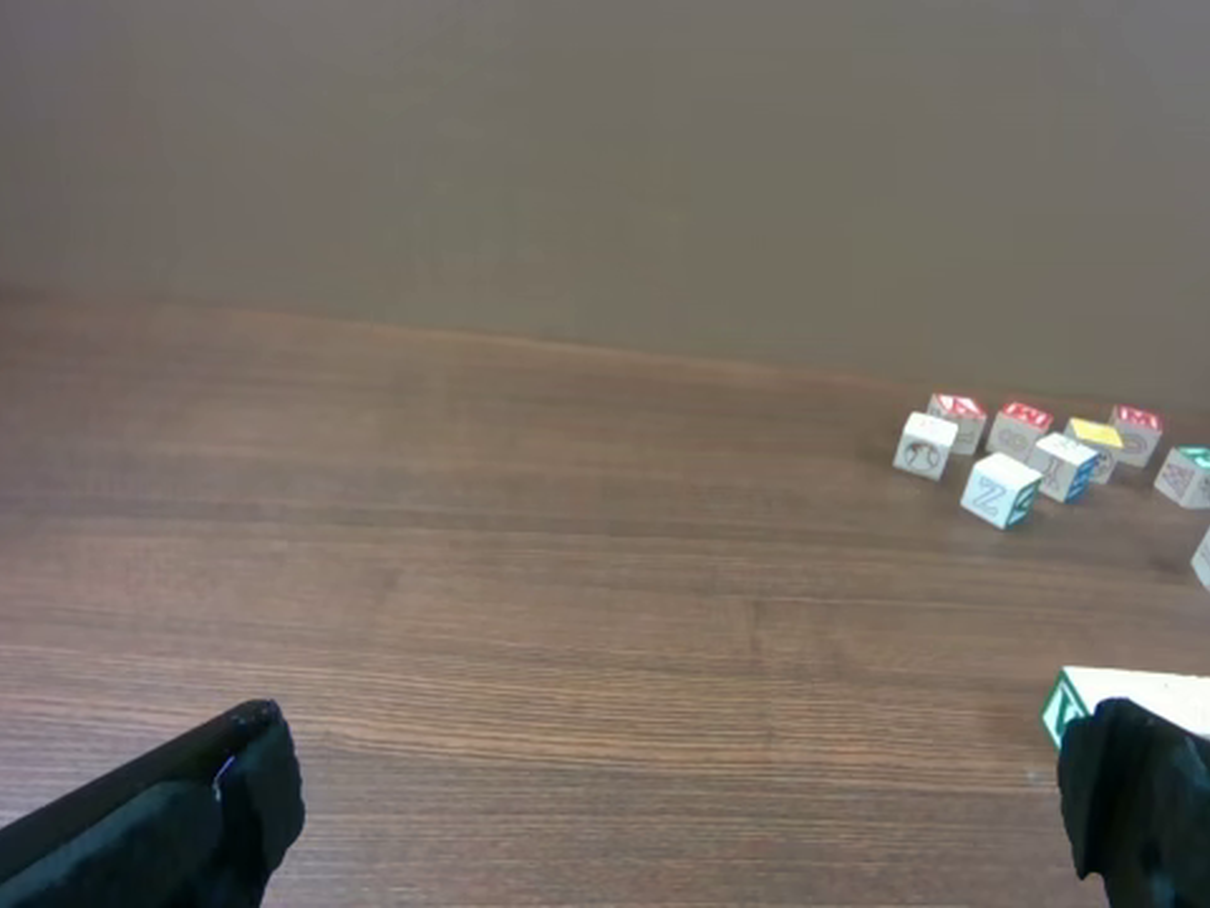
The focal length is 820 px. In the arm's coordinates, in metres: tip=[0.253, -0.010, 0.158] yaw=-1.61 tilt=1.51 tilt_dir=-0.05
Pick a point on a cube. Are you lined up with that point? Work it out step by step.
Cube: pixel (1002, 488)
Going straight down, the gripper lands: below the picture
Error right in the picture ≈ 0.200 m
Error up in the picture ≈ 0.332 m
Picture right, in the arm's axes = (cos(yaw), sin(yaw)) = (cos(-1.61), sin(-1.61)) = (-0.039, -0.999)
Picture up, in the arm's axes = (-sin(yaw), cos(yaw)) = (0.999, -0.039)
Move = error right × picture right + error up × picture up = 0.200 × (-0.039, -0.999) + 0.332 × (0.999, -0.039) = (0.324, -0.213) m
Target = tip + move = (0.253, -0.010) + (0.324, -0.213) = (0.577, -0.223) m
Length of the move = √(0.324² + (-0.213)²) = 0.388 m
Lined up (within 0.02 m)? 0.388 ≥ 0.02, so no
